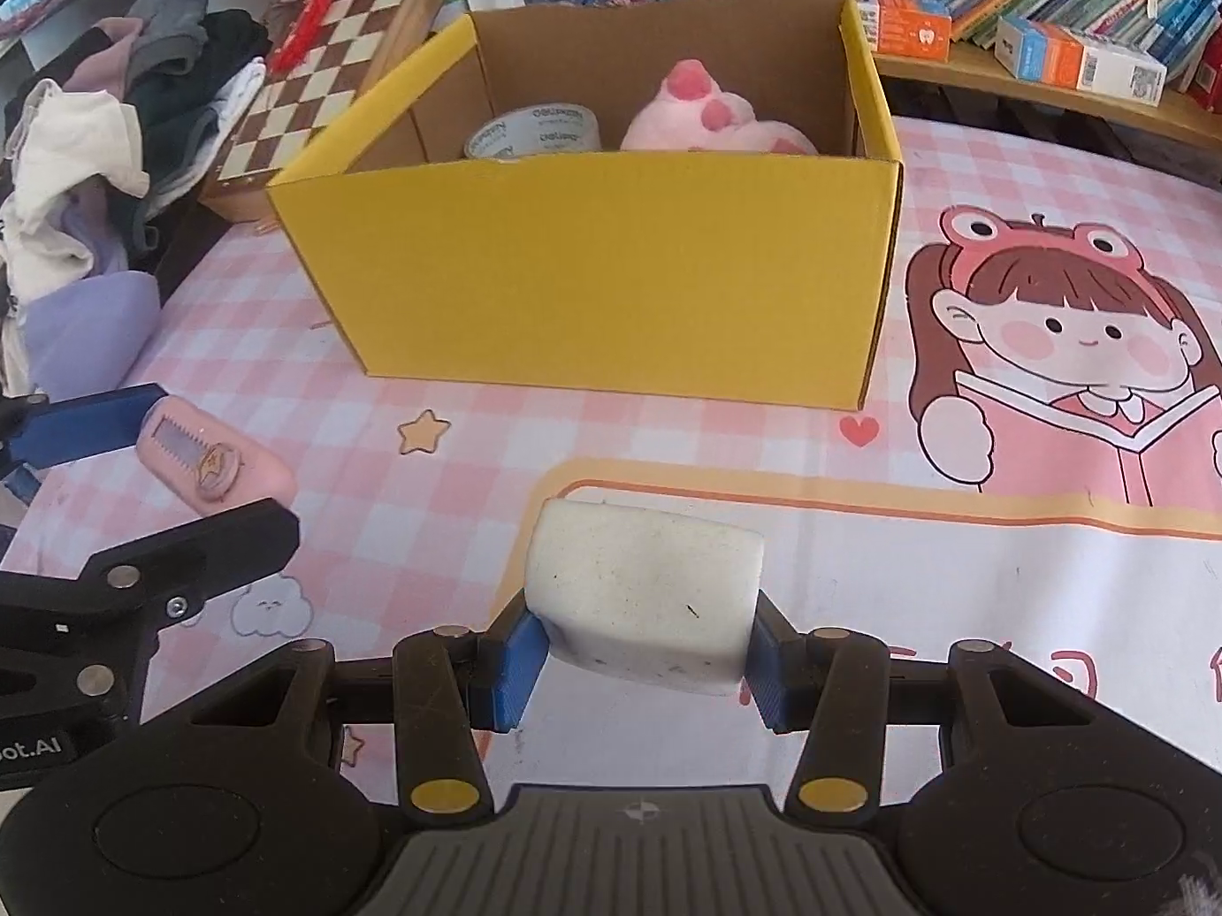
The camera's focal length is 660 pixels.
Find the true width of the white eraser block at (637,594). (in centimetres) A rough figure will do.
approx. 4 cm
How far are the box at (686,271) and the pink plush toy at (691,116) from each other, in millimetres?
approx. 128 mm
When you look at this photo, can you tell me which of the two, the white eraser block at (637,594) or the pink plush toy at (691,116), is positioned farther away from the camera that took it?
the pink plush toy
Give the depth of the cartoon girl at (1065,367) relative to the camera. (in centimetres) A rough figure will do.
approx. 27 cm
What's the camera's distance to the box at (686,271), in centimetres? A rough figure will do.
approx. 23 cm
